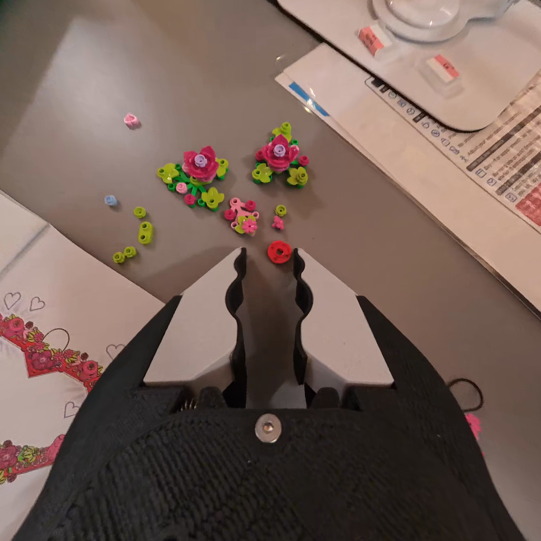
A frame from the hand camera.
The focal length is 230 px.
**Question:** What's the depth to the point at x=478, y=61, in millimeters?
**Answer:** The camera is 191mm from the point at x=478, y=61.

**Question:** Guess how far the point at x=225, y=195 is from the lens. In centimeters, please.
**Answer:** Roughly 16.5cm from the viewpoint.

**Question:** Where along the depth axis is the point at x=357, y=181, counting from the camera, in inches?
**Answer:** Roughly 6.7in.

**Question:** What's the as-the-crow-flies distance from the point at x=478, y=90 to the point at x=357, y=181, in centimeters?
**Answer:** Straight line: 13.2cm.

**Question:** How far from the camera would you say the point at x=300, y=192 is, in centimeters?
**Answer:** It's roughly 16.7cm from the lens.

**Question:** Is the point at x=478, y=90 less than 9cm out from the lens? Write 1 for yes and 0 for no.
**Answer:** 0

